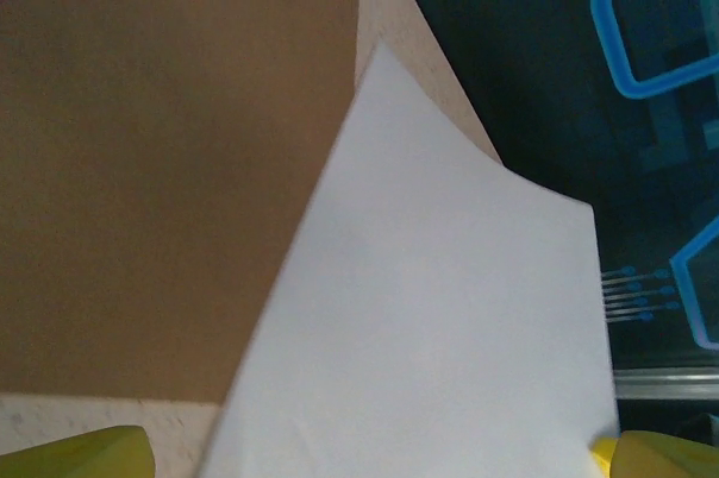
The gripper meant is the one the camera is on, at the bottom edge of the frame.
**Find the gripper-frame vertical offset from the pointing axis to the plain brown board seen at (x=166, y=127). [mm]**
38 mm up

**Distance the end effector must still advance to draw level with the plain brown board, in mm?**
Roughly 174 mm

**How far left or right should I steer the arm to line up with the plain brown board, in mm?**
110 mm to the left

